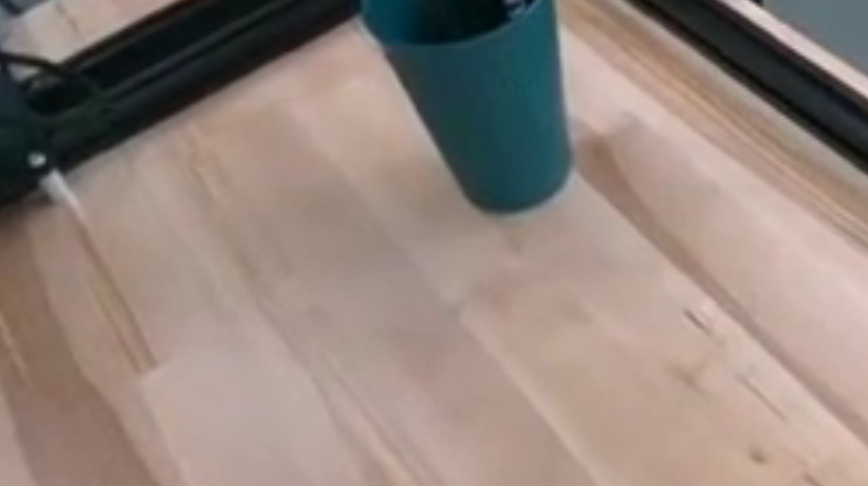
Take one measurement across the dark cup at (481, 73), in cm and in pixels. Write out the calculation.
Physical size ≈ 6.8 cm
Endpoints: (418, 110), (557, 29)
Size in pixels = √((557 − 418)² + (110 − 29)²) = 161 px
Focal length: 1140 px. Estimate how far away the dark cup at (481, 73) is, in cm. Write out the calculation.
Distance = focal length × physical size / size in pixels = 1140 × 6.8 / 161 = 48.1 cm
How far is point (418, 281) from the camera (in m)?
0.52
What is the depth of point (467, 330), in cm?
49.4
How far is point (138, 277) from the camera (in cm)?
55.6
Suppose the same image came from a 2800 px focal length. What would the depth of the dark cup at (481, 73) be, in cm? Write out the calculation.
Distance = focal length × physical size / size in pixels = 2800 × 6.8 / 161 = 118.3 cm
